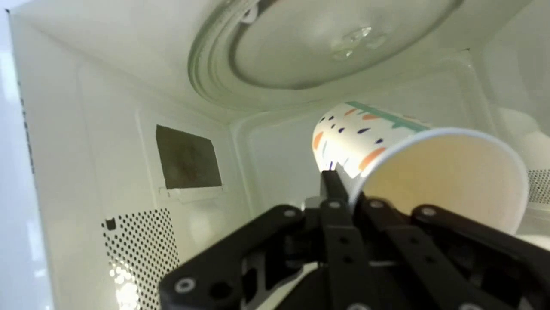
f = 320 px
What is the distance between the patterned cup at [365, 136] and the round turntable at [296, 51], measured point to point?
4.4in
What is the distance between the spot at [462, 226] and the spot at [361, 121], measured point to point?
3.4in
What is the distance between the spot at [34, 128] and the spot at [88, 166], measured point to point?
1.3in
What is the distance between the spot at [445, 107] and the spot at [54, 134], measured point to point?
15.6in
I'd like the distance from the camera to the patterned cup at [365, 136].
6.5in
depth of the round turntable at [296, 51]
9.6in
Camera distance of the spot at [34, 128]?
5.7in
